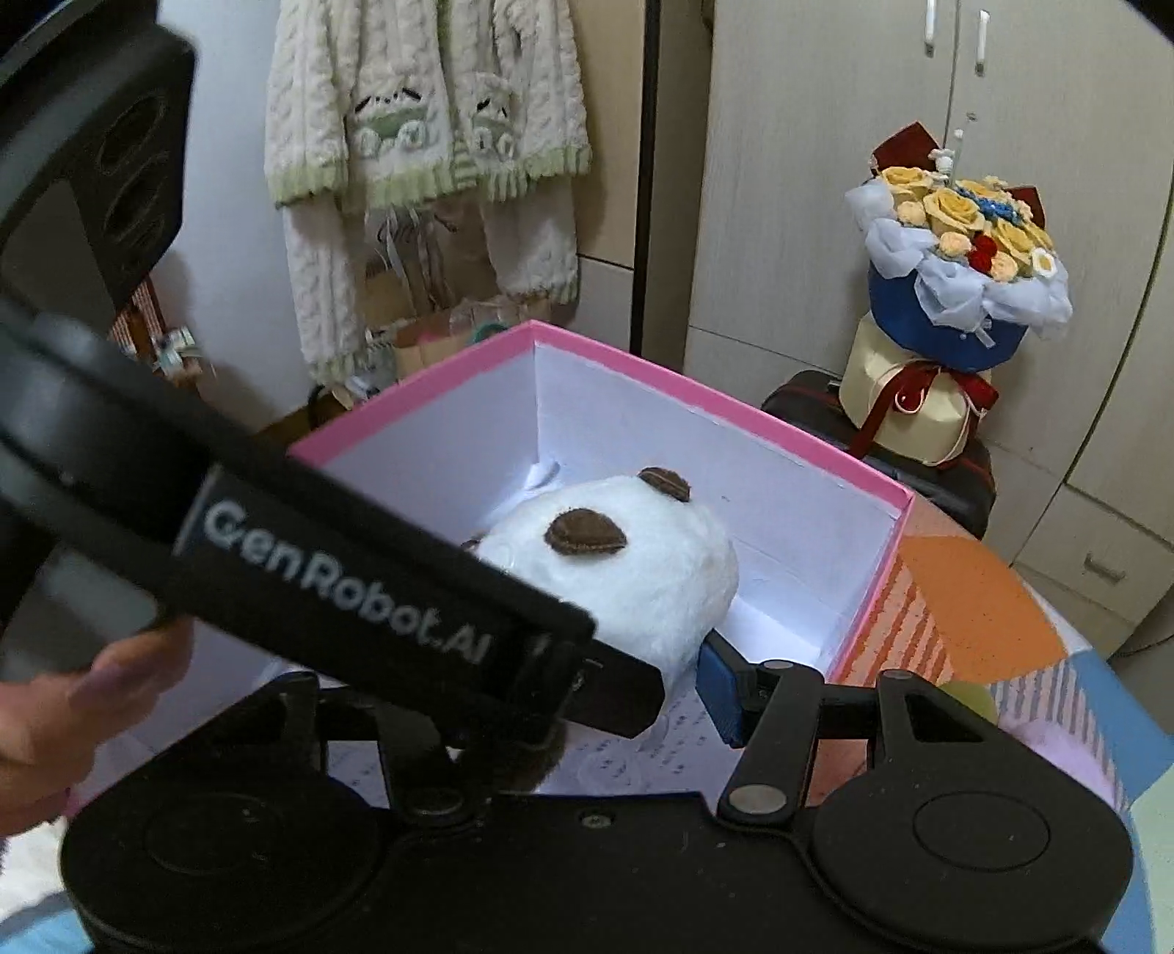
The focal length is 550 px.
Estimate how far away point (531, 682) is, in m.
0.070
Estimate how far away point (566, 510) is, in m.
0.130
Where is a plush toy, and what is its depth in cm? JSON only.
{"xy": [632, 573], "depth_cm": 12.0}
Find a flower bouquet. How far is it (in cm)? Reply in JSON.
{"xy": [962, 250], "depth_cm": 38.1}
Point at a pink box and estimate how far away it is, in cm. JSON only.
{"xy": [797, 439], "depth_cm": 20.8}
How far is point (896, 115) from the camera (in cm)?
49.8
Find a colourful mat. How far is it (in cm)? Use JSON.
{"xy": [976, 610], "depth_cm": 29.0}
